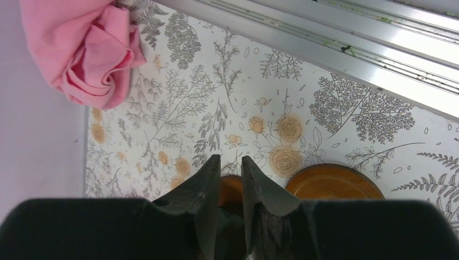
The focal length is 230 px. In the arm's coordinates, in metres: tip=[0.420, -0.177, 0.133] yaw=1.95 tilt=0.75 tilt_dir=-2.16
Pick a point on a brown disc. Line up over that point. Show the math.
Brown disc: at (327, 181)
Going straight down, the gripper lands at: (286, 120)
Gap right in the picture ≈ 0.051 m
Gap up in the picture ≈ -0.059 m
Picture right, in the arm's axes = (cos(yaw), sin(yaw)) = (cos(1.95), sin(1.95)) = (-0.370, 0.929)
Picture up, in the arm's axes = (-sin(yaw), cos(yaw)) = (-0.929, -0.370)
Move = gap right · picture right + gap up · picture up = 0.051 · (-0.370, 0.929) + (-0.059) · (-0.929, -0.370) = (0.036, 0.069) m
Goal = tip + move = (0.420, -0.177) + (0.036, 0.069) = (0.456, -0.108) m
Distance to move = √(0.036² + 0.069²) = 0.078 m
Lined up to begin with (within 0.02 m)? 0.078 ≥ 0.02, so no
